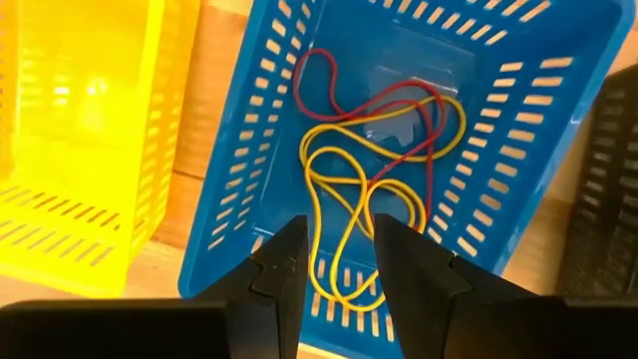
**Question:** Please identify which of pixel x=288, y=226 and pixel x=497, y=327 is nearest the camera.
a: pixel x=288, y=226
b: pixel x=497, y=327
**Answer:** b

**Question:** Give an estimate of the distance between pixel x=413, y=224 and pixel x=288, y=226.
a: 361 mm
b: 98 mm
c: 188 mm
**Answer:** b

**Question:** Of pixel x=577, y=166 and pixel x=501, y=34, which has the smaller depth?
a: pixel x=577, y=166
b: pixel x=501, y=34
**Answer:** b

